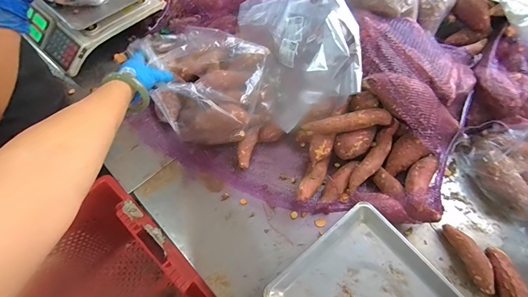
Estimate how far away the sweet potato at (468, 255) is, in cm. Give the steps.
Endpoints: (447, 224), (493, 294)
Physical size ≈ 16.1 cm
Size in pixels = sqrt((493 - 447)^2 + (294 - 224)^2) = 84 px
Focal length ≈ 290 px
Distance = focal length * physical size / size in pixels = 290 * 16.1 / 84 = 55.6 cm
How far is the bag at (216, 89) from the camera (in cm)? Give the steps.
Endpoints: (126, 50), (269, 51)
Physical size ≈ 31.5 cm
Size in pixels = sqrt((269 - 126)^2 + (51 - 50)^2) = 143 px
Distance = focal length * physical size / size in pixels = 290 * 31.5 / 143 = 63.9 cm
